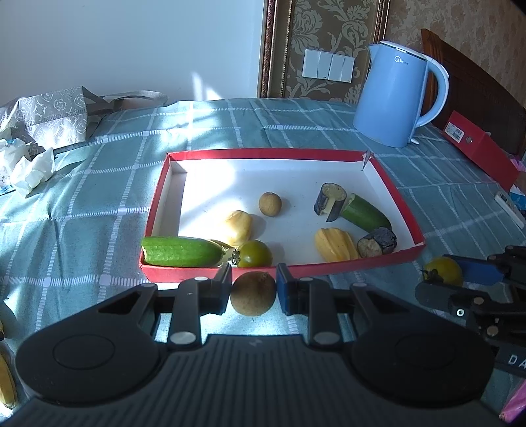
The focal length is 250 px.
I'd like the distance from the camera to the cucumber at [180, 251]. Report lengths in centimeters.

21.5

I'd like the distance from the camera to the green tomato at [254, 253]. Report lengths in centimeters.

22.1

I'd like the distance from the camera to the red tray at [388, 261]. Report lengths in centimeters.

24.0

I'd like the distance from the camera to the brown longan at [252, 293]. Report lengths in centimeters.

12.7

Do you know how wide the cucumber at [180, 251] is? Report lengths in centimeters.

2.9

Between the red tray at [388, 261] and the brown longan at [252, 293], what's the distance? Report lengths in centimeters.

18.7

